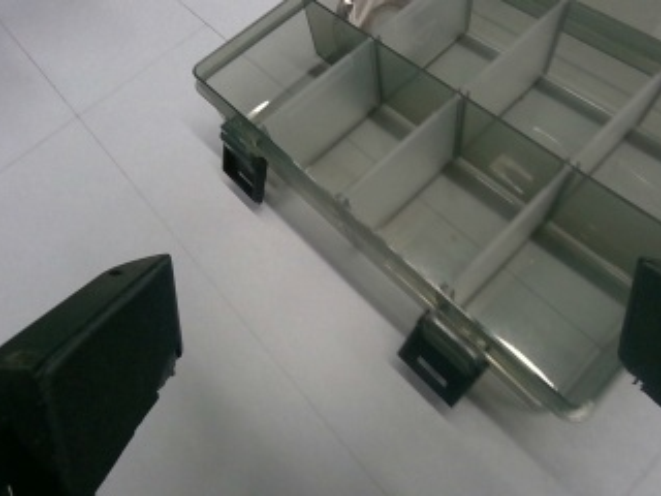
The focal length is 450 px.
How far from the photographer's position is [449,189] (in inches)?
7.70

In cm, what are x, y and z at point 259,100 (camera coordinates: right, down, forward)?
(-3.7, -7.7, 23.6)

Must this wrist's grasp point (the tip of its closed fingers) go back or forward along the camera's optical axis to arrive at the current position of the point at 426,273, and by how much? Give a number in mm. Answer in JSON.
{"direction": "forward", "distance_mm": 71}

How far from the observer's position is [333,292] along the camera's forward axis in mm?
188

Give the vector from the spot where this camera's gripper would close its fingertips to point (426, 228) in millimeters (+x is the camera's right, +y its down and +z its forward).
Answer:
(26, -15, 79)

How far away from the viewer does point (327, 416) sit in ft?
0.553

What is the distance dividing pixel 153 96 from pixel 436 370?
8.37 inches

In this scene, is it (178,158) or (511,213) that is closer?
(511,213)

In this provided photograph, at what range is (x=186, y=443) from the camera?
0.175 metres

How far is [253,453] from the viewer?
0.553ft

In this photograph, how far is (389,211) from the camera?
188 mm

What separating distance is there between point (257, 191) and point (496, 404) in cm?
12.9

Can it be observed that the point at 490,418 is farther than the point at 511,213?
No

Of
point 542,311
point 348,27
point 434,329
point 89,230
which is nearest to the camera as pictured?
point 434,329

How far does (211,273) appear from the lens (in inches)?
8.00

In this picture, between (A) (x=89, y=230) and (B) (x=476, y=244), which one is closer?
(B) (x=476, y=244)

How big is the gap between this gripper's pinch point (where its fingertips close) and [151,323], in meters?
0.056

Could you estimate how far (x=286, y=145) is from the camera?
7.57 inches

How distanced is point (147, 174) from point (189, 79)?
6.3cm

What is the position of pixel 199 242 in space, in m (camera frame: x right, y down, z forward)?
(-0.060, -0.002, 0.211)

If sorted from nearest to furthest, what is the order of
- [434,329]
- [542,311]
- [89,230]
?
1. [434,329]
2. [542,311]
3. [89,230]

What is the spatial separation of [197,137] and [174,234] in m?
0.056

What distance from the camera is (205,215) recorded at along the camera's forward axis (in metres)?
0.216

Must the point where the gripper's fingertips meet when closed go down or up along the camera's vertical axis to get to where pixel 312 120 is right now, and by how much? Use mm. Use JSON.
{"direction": "up", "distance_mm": 61}

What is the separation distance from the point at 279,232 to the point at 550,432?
5.25 inches

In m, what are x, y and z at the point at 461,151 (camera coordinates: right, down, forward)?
(0.058, -0.043, 0.195)

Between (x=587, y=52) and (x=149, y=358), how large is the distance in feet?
0.768
